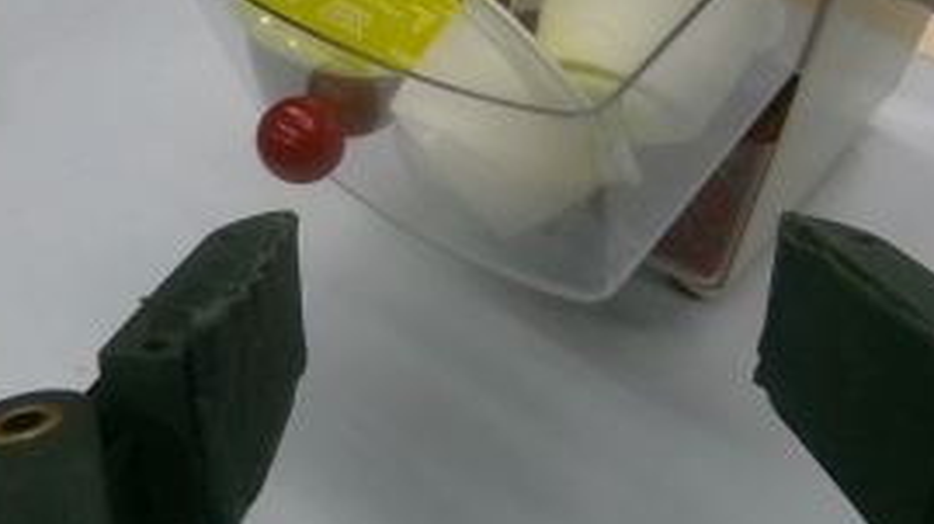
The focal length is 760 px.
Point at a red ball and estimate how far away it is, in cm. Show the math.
Position in the image: (300, 130)
Opposite edges: (258, 140), (345, 140)
Size in pixels = 345 − 258 = 87 px
Actual size ≈ 1.7 cm
Depth = focal length × actual size / size in pixels = 760 × 1.7 / 87 = 14.9 cm
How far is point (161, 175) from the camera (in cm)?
31.2
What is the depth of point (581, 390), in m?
0.237
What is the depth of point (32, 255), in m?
0.278
